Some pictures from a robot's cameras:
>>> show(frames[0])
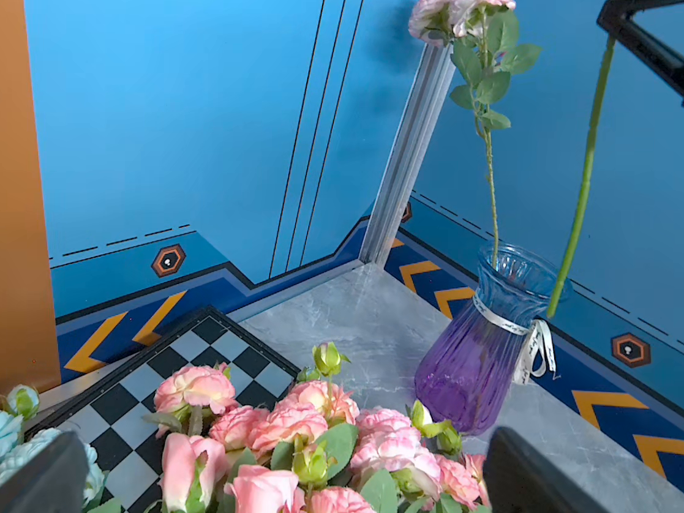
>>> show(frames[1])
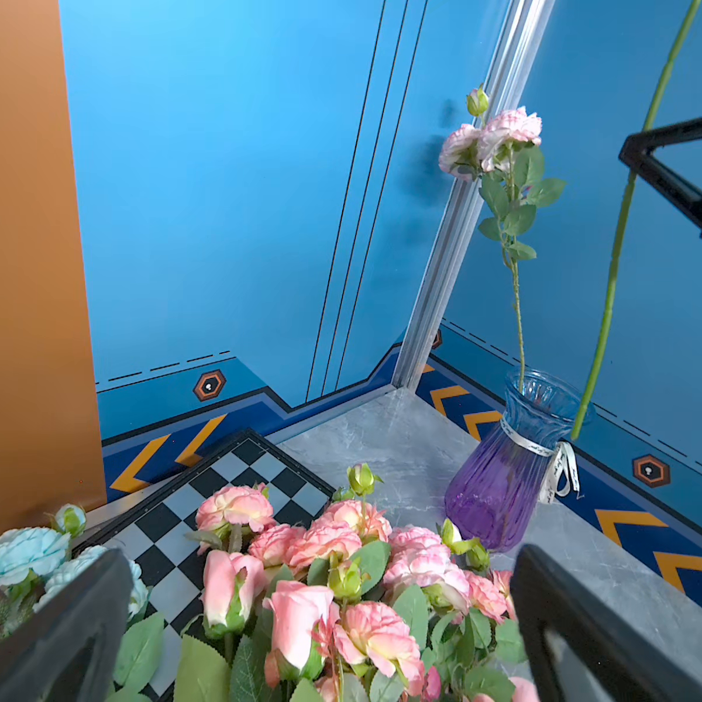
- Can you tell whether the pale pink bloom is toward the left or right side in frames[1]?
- left
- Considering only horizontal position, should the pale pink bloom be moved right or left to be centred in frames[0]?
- right
